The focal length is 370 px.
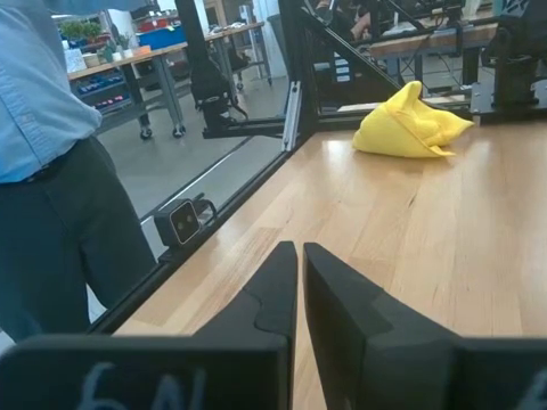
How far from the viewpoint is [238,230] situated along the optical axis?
0.483 m

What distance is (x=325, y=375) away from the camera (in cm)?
8.6

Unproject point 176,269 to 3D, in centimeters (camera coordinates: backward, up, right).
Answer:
(-43.5, -7.7, -11.6)

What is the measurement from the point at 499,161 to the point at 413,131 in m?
0.122

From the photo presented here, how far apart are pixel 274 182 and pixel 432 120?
10.86 inches

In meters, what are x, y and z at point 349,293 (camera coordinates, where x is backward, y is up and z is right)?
(-0.077, -0.018, 0.016)

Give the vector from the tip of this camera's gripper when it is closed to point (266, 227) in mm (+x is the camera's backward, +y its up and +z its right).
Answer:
(-369, -10, -16)

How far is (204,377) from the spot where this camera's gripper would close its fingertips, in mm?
77

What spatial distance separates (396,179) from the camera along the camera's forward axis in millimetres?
527

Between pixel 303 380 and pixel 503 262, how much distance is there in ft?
0.698

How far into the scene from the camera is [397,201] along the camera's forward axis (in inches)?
18.65

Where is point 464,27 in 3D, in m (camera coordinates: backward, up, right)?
(-1.675, 0.794, 0.853)

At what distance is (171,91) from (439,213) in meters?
4.022

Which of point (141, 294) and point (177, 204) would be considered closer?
point (141, 294)

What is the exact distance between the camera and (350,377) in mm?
71

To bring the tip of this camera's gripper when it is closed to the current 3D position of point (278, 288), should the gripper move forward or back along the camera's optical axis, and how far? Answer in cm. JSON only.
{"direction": "back", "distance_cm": 3.2}

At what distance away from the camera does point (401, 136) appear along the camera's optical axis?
0.562 metres

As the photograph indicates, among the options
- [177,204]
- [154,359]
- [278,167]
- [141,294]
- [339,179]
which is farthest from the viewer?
[278,167]

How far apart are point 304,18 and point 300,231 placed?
0.471 metres

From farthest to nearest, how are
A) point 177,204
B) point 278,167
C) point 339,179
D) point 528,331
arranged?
1. point 278,167
2. point 339,179
3. point 177,204
4. point 528,331

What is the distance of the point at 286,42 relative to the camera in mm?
735

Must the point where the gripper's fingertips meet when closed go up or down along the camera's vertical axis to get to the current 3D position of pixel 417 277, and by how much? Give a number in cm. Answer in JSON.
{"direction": "down", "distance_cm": 4.7}

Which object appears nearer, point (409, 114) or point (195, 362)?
point (195, 362)

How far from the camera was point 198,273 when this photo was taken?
0.414 meters

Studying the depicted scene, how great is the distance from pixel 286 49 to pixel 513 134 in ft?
1.417

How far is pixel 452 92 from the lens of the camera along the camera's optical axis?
2.629 feet
